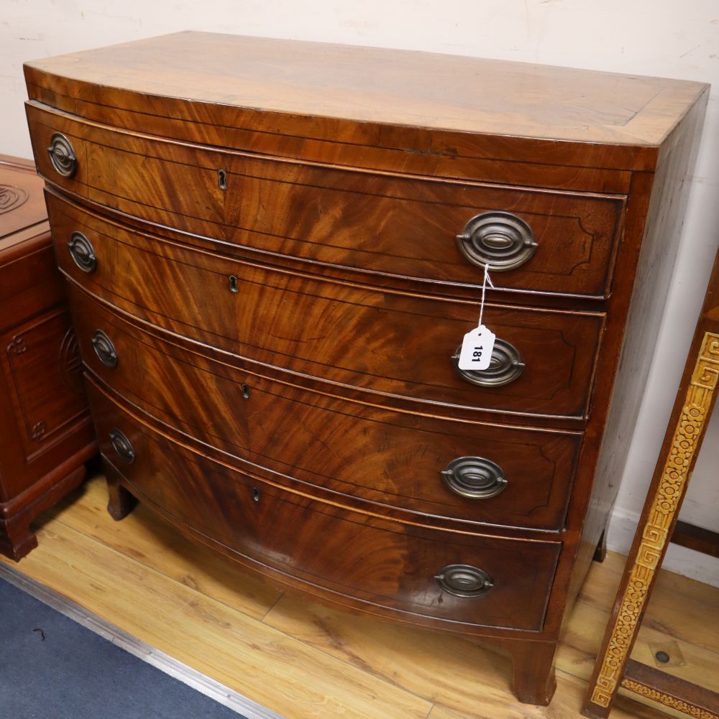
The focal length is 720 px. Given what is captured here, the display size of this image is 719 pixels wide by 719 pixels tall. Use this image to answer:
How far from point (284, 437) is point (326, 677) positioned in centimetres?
57

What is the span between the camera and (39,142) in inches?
48.8

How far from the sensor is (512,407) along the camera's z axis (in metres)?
1.00

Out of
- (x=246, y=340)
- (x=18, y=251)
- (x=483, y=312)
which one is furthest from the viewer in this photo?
(x=18, y=251)

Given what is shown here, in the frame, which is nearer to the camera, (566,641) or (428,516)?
(428,516)

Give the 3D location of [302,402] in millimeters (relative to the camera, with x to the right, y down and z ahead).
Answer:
(-89, 67, 1116)

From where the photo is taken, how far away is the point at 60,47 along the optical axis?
1835mm

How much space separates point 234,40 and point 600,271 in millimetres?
938

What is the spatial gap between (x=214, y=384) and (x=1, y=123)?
1.36 meters

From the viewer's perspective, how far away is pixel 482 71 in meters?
1.19

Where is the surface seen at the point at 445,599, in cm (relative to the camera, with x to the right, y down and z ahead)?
(15, 41, 124)

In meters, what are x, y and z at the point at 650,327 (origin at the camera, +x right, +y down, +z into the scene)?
(0.52, -0.06, 1.27)

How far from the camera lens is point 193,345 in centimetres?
118

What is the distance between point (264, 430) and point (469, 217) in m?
0.51

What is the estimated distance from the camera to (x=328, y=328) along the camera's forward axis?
3.37ft

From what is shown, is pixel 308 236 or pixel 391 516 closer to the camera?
pixel 308 236

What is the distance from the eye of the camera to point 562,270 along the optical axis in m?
0.88

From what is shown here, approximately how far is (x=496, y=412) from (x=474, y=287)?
0.19 meters

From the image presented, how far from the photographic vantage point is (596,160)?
0.81m

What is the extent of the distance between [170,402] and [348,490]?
0.37 meters

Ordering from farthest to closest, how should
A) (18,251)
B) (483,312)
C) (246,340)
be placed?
1. (18,251)
2. (246,340)
3. (483,312)

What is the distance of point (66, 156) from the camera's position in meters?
1.17

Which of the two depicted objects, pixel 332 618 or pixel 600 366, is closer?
pixel 600 366
